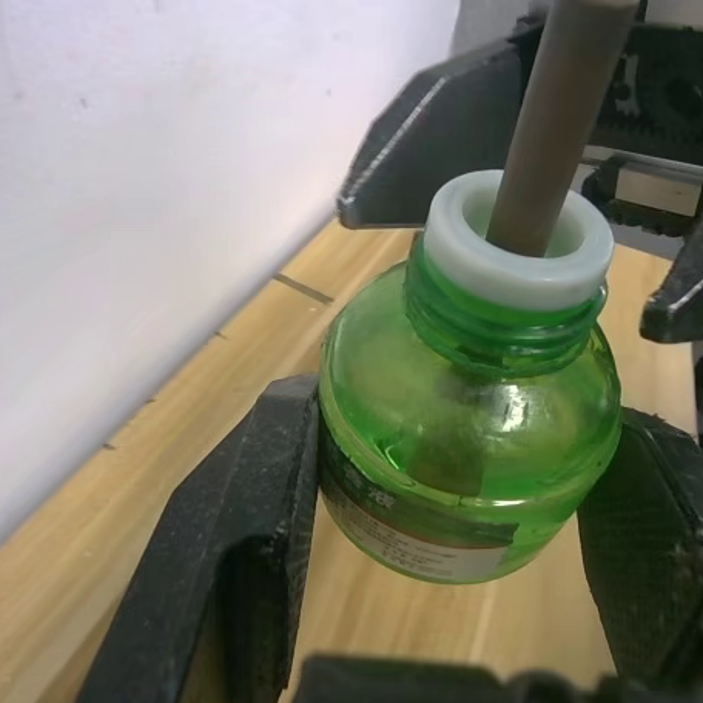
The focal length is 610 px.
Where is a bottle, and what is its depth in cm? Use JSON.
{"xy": [472, 392], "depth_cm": 7.2}
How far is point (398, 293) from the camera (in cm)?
7.7
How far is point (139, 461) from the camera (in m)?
0.306
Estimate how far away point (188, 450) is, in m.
0.316
